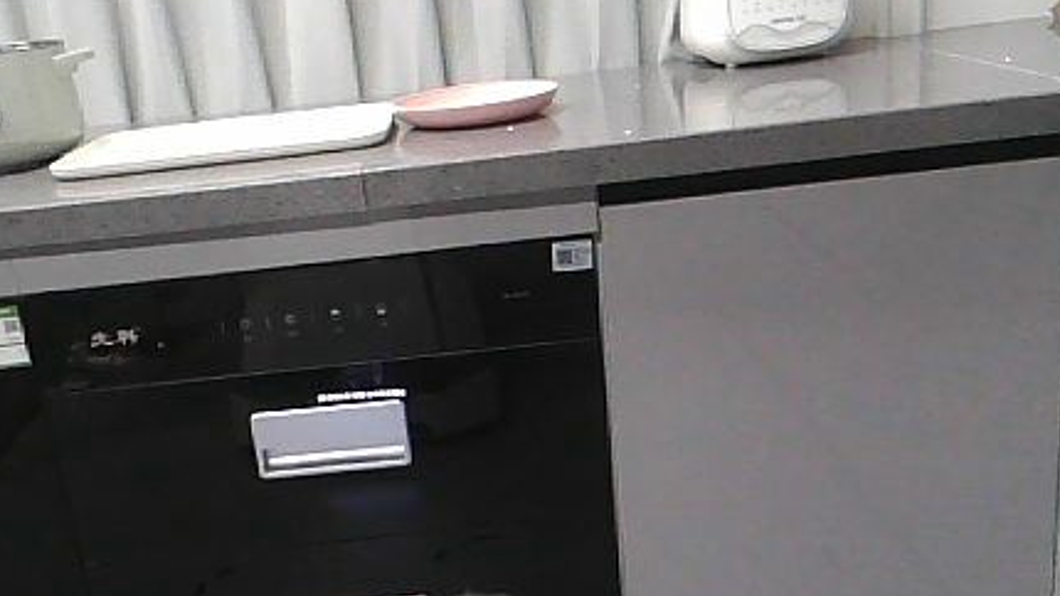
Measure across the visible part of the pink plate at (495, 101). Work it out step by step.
True size ≈ 17.5 cm
Opposite edges: (398, 112), (553, 95)
Size in pixels = √((553 − 398)² + (112 − 95)²) = 156 px
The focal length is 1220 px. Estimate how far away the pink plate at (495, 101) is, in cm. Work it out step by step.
Distance from the camera = focal length × true size ÷ size in pixels = 1220 × 17.5 ÷ 156 = 136.9 cm
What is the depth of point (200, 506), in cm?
133.3
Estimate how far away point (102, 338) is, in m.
1.266
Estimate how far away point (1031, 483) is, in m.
1.306
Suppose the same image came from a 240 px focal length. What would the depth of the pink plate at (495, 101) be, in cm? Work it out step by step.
Distance from the camera = focal length × true size ÷ size in pixels = 240 × 17.5 ÷ 156 = 26.9 cm
